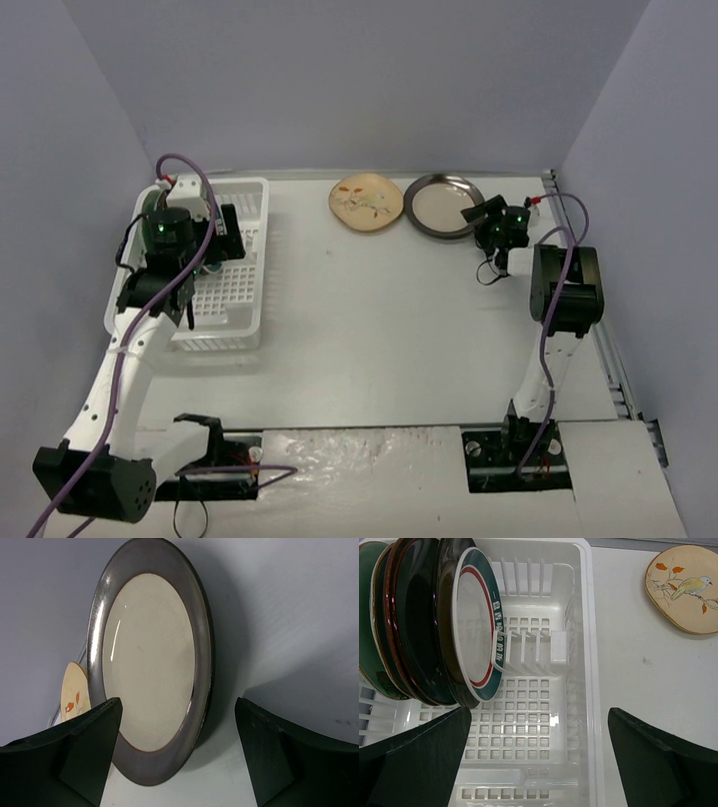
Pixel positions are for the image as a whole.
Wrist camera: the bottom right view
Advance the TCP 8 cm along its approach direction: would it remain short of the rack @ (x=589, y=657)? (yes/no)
Yes.
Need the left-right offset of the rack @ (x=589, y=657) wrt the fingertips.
Right by 5.4 cm.
